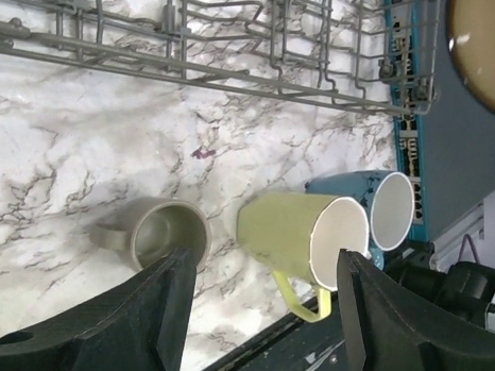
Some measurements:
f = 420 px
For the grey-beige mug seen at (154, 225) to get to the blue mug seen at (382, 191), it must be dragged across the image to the right.
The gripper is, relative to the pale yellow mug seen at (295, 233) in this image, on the left.
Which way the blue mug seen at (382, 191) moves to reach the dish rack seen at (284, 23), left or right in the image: left.
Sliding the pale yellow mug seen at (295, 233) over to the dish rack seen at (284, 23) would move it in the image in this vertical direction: up.
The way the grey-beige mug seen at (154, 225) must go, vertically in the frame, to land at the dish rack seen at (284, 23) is up.
